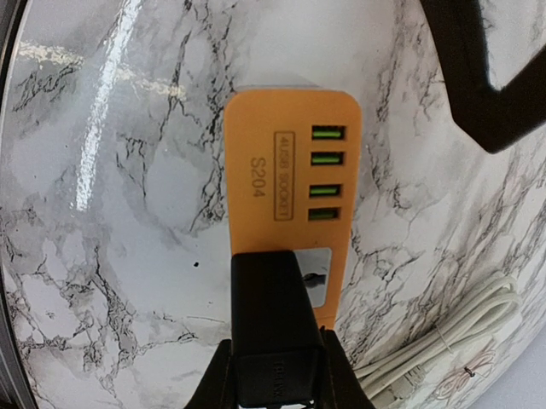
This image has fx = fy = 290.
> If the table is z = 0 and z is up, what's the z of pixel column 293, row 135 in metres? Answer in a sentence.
It's 0.030 m up.
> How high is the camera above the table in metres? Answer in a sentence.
The camera is at 0.127 m.
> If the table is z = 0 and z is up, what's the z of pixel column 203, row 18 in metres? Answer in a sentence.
Its height is 0.000 m.
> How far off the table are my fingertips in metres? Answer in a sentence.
The tips are 0.063 m up.
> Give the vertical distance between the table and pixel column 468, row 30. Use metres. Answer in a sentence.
It's 0.084 m up.
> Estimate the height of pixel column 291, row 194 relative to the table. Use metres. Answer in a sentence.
It's 0.031 m up.
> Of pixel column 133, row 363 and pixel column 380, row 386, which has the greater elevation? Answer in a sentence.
Pixel column 380, row 386 is higher.
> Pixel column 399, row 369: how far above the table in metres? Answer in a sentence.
It's 0.020 m up.
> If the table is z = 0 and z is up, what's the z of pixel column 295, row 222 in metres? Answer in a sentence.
It's 0.032 m up.
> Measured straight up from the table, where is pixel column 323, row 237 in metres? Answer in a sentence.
Its height is 0.032 m.
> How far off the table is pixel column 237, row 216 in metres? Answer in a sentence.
Its height is 0.031 m.
